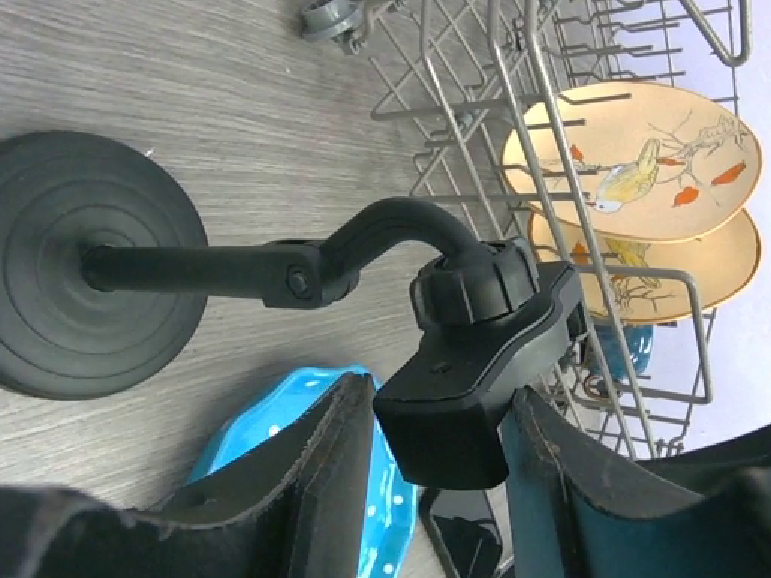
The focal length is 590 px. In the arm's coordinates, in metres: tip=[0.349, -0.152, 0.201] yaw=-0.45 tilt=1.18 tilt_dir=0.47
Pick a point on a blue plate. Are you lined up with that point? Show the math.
Blue plate: at (391, 494)
Where the gripper would land, going straight down: (96, 343)
Error right in the image: about 0.204 m
Error up in the image: about -0.128 m
Image right, in the arm's axes = (cos(yaw), sin(yaw)) = (cos(-0.45), sin(-0.45)) = (0.900, -0.435)
Image up, in the arm's axes = (-sin(yaw), cos(yaw)) = (0.435, 0.900)
Move = error right * image right + error up * image up = 0.204 * (0.900, -0.435) + (-0.128) * (0.435, 0.900) = (0.128, -0.204) m
New position = tip + move = (0.349, -0.152) + (0.128, -0.204) = (0.477, -0.356) m
Distance to move = sqrt(0.128^2 + (-0.204)^2) = 0.241 m
Lined up (within 0.02 m)? 0.241 >= 0.02, so no
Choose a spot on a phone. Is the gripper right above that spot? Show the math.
Phone: at (457, 517)
Where the gripper would land, going straight down: (96, 343)
Error right in the image: about 0.304 m
Error up in the image: about -0.181 m
Image right, in the arm's axes = (cos(yaw), sin(yaw)) = (cos(-0.45), sin(-0.45)) = (0.900, -0.435)
Image up, in the arm's axes = (-sin(yaw), cos(yaw)) = (0.435, 0.900)
Move = error right * image right + error up * image up = 0.304 * (0.900, -0.435) + (-0.181) * (0.435, 0.900) = (0.195, -0.295) m
New position = tip + move = (0.349, -0.152) + (0.195, -0.295) = (0.544, -0.447) m
Distance to move = sqrt(0.195^2 + (-0.295)^2) = 0.354 m
Lined up (within 0.02 m)? 0.354 >= 0.02, so no
